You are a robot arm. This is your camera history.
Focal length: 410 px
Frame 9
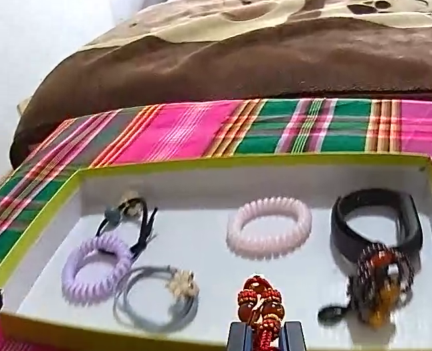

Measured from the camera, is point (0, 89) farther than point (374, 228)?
yes
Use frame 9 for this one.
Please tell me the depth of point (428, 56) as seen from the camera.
about 0.664 m
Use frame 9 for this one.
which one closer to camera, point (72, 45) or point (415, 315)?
point (415, 315)
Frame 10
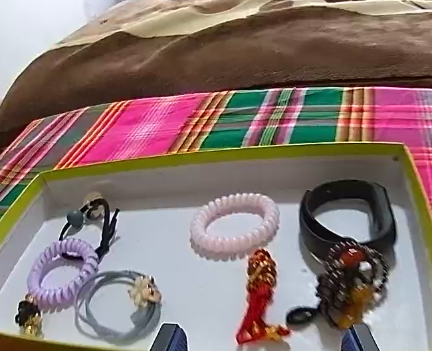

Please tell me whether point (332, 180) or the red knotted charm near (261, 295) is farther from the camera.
point (332, 180)
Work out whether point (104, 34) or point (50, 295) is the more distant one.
point (104, 34)
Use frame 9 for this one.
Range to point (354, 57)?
about 0.701 m
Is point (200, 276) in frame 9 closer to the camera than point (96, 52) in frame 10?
yes
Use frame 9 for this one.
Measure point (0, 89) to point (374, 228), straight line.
about 1.662 m
